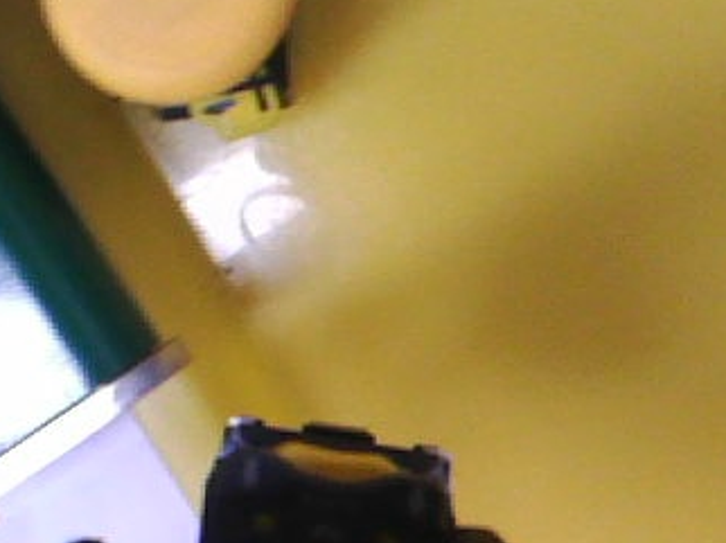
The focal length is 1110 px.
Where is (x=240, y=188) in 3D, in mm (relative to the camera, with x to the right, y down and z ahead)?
(-27, -18, 239)

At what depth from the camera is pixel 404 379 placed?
0.801ft

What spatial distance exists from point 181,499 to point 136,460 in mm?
14

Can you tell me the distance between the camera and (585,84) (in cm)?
23.9

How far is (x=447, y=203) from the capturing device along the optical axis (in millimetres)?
241

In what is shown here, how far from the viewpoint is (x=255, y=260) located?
0.241 m

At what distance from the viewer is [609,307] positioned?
24.3 centimetres

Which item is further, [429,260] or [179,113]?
[429,260]

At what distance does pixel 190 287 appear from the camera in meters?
0.230

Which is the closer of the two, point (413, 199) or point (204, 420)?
point (204, 420)

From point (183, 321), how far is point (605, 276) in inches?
3.57

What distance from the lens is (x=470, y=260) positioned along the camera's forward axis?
0.794 feet

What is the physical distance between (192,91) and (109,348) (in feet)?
0.142

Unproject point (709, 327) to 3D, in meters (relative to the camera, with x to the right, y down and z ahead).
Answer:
(0.073, 0.012, 0.244)

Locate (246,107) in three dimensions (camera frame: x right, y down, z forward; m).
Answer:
(-0.021, -0.030, 0.203)

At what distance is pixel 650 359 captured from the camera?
0.245m

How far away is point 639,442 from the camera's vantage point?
24.6 cm

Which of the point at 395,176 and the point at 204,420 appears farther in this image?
the point at 395,176

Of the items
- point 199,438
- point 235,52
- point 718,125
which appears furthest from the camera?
point 718,125

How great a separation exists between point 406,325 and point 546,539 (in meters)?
0.057

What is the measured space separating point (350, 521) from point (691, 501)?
0.163 meters

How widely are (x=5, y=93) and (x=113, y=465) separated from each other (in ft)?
0.308

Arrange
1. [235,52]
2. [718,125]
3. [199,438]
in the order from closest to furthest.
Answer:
[235,52]
[199,438]
[718,125]
